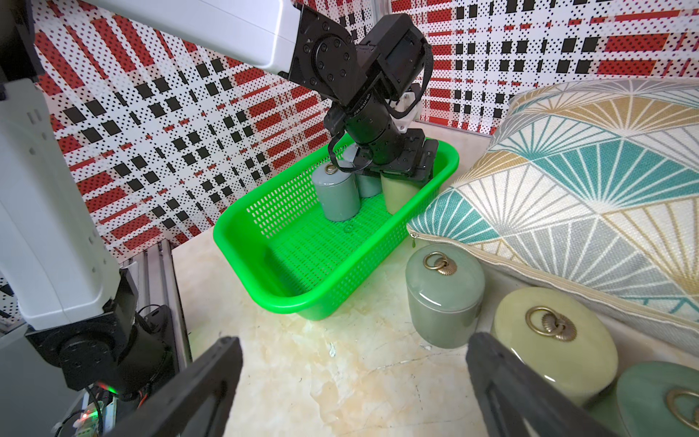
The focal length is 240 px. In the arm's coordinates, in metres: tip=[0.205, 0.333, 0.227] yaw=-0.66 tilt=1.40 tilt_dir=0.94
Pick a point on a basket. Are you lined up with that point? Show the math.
Basket: at (287, 303)
Going straight down, the gripper lands: below the picture
Error right in the picture ≈ -0.091 m
Error up in the picture ≈ 0.109 m
Picture right, in the arm's axes = (cos(yaw), sin(yaw)) = (cos(-0.66), sin(-0.66)) = (0.790, -0.613)
Picture up, in the arm's axes = (-sin(yaw), cos(yaw)) = (0.613, 0.790)
Move = error right · picture right + error up · picture up = -0.091 · (0.790, -0.613) + 0.109 · (0.613, 0.790) = (-0.005, 0.142) m
New position = tip + move = (0.205, 0.333) + (-0.005, 0.142) = (0.200, 0.475) m
Length of the move = √((-0.005)² + 0.142²) = 0.142 m
Lined up (within 0.02 m)? 0.142 ≥ 0.02, so no
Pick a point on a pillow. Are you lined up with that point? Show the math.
Pillow: at (567, 169)
Going straight down, the gripper lands: below the picture
Error right in the picture ≈ 0.202 m
Error up in the picture ≈ 0.167 m
Picture right, in the arm's axes = (cos(yaw), sin(yaw)) = (cos(-0.66), sin(-0.66)) = (0.790, -0.613)
Picture up, in the arm's axes = (-sin(yaw), cos(yaw)) = (0.613, 0.790)
Move = error right · picture right + error up · picture up = 0.202 · (0.790, -0.613) + 0.167 · (0.613, 0.790) = (0.262, 0.008) m
New position = tip + move = (0.205, 0.333) + (0.262, 0.008) = (0.467, 0.341) m
Length of the move = √(0.262² + 0.008²) = 0.262 m
Lined up (within 0.02 m)? 0.262 ≥ 0.02, so no
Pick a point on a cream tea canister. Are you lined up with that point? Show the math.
Cream tea canister: at (398, 195)
Going straight down, the gripper lands: below the picture
Error right in the picture ≈ 0.054 m
Error up in the picture ≈ 0.312 m
Picture right, in the arm's axes = (cos(yaw), sin(yaw)) = (cos(-0.66), sin(-0.66)) = (0.790, -0.613)
Picture up, in the arm's axes = (-sin(yaw), cos(yaw)) = (0.613, 0.790)
Move = error right · picture right + error up · picture up = 0.054 · (0.790, -0.613) + 0.312 · (0.613, 0.790) = (0.234, 0.213) m
New position = tip + move = (0.205, 0.333) + (0.234, 0.213) = (0.439, 0.546) m
Length of the move = √(0.234² + 0.213²) = 0.316 m
Lined up (within 0.02 m)? 0.316 ≥ 0.02, so no
